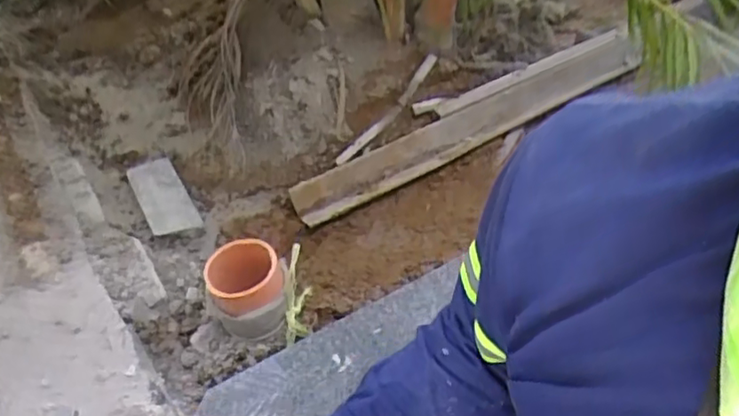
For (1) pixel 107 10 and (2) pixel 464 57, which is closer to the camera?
(2) pixel 464 57

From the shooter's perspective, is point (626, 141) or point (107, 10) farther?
point (107, 10)

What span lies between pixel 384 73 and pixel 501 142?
22.3 centimetres

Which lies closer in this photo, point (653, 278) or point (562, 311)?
point (653, 278)

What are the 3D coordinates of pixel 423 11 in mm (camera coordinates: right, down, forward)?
(90, -329, 1056)

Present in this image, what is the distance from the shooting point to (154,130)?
112.2cm

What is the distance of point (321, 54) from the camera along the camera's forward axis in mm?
1060

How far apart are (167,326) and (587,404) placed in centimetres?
61.2

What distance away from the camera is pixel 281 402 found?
2.022ft

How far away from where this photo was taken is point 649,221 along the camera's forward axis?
0.24 meters

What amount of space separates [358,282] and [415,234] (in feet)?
0.37

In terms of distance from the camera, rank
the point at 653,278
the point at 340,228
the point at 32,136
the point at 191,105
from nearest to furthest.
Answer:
the point at 653,278, the point at 340,228, the point at 32,136, the point at 191,105

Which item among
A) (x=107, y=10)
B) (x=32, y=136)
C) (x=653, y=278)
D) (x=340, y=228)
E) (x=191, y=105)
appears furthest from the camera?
(x=107, y=10)

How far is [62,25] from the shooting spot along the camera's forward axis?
4.605 feet

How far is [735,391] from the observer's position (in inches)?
7.38

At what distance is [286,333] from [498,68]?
2.055 ft

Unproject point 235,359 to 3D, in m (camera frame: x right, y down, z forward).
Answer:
(-0.154, 0.174, 0.727)

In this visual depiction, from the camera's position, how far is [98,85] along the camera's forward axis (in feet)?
4.07

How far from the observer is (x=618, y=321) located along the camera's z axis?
0.25 m

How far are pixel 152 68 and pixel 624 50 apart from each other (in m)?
0.91

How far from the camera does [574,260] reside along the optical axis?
26.8cm

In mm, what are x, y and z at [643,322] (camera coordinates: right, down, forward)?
(105, 44, 242)

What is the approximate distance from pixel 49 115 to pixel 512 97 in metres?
0.82
